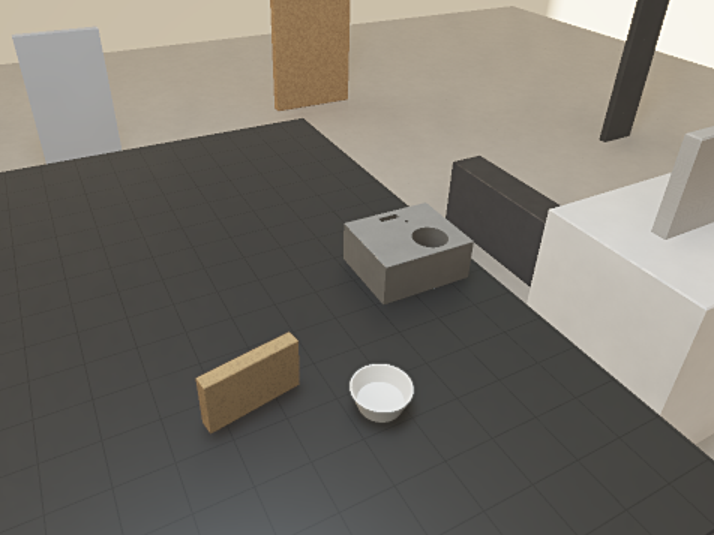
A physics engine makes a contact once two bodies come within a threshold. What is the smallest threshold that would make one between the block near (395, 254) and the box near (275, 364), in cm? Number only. 15
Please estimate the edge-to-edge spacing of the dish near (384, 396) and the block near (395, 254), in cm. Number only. 12
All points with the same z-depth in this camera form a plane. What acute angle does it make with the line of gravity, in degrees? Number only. 36
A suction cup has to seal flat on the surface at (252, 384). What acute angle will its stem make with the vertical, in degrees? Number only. 90
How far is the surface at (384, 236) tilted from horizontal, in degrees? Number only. 0
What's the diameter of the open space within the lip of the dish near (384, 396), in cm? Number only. 6
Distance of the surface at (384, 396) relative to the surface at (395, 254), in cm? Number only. 18
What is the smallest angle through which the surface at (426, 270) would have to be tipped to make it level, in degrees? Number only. 90
